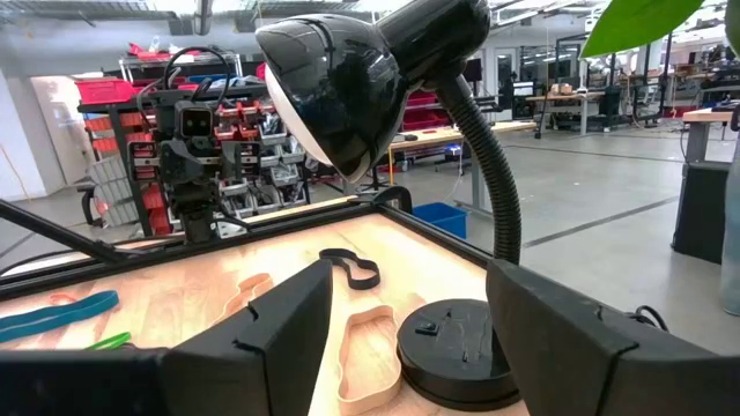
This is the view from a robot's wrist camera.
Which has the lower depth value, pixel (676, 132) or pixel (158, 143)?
Pixel (158, 143).
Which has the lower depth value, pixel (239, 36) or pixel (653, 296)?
Pixel (653, 296).
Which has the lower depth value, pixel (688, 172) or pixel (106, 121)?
Pixel (688, 172).
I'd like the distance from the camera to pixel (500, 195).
0.29 m.
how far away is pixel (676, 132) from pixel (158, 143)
6.54 m.
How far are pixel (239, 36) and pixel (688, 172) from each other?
5.03 m.
